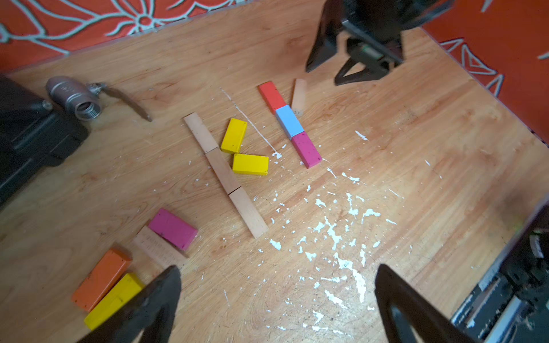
1. Estimate depth: the surface at (281, 21). In millimeters, please. Roughly is fine. Number only.
466
2. Estimate the distance that separates the surface at (298, 91) and the surface at (425, 105). In millimeters, please. Roughly is fine. Number only.
295
3. What depth would a depth sensor at the camera report for the surface at (367, 176), in millimeters? Roughly is fine. Number only.
353
